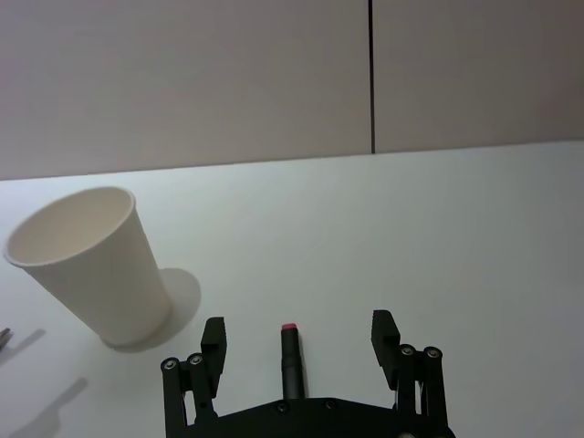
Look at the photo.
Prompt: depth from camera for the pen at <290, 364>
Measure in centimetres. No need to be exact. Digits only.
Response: 26

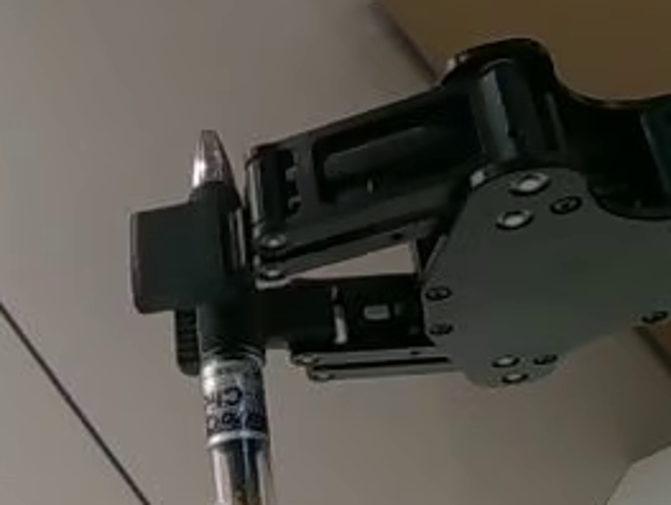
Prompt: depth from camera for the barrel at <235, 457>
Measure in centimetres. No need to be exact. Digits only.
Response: 18

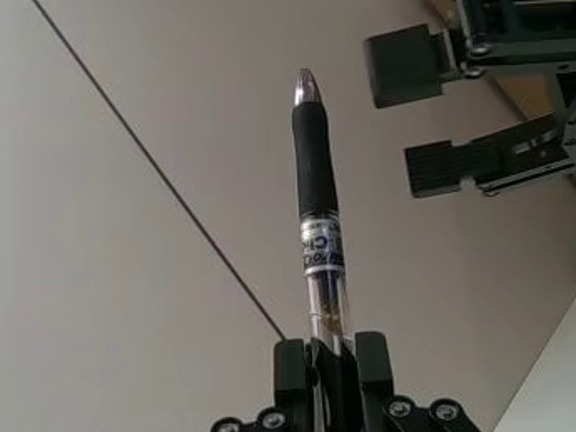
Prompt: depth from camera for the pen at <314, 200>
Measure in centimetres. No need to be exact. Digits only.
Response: 19

